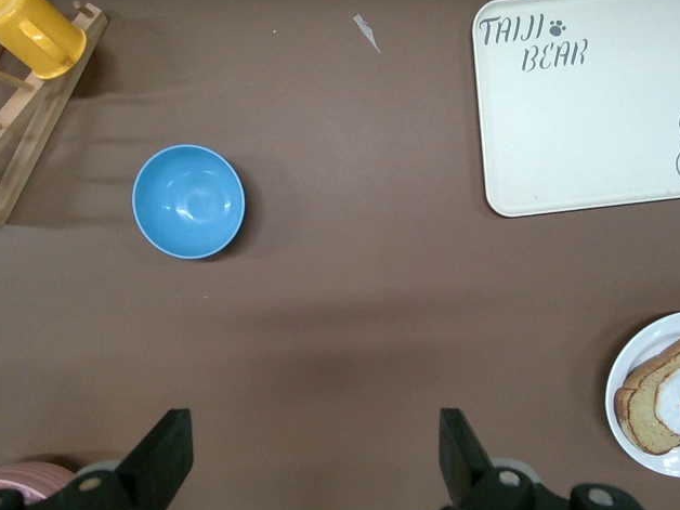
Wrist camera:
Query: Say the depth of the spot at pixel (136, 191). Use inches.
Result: The distance from the camera to the spot at pixel (136, 191) is 20.4 in.
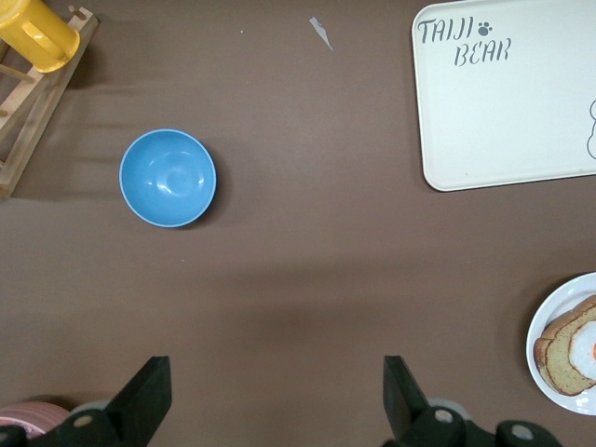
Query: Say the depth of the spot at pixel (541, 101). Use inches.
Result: The distance from the camera to the spot at pixel (541, 101) is 20.7 in.
